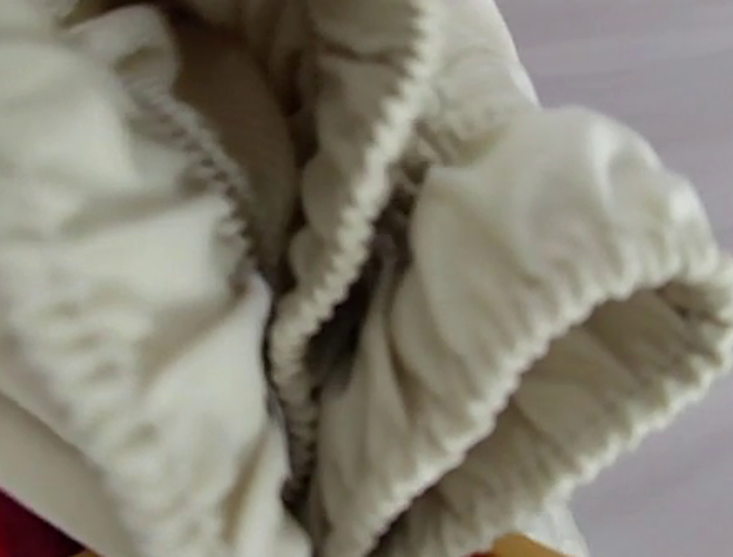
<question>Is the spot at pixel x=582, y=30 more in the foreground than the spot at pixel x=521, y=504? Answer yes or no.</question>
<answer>No</answer>
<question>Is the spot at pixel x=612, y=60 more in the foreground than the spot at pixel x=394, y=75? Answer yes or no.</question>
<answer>No</answer>
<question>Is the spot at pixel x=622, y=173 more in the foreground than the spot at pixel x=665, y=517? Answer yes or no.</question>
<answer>Yes</answer>
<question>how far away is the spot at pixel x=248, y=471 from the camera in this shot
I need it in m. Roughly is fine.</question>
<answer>0.06 meters</answer>
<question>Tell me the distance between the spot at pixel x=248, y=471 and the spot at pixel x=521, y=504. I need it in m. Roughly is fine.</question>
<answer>0.02 meters</answer>
